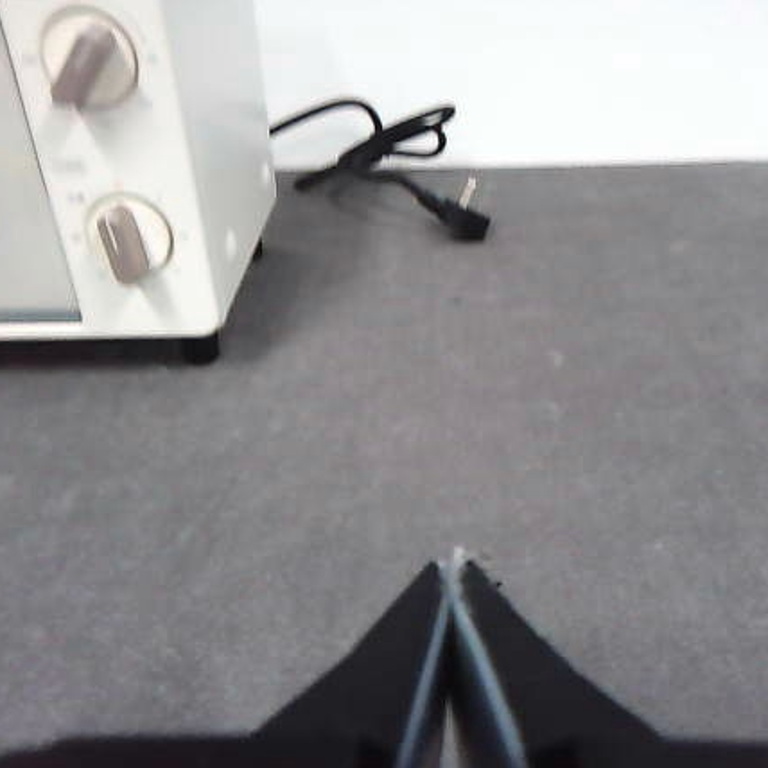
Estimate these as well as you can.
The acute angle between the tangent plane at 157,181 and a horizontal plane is 90°.
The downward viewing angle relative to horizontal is 31°.
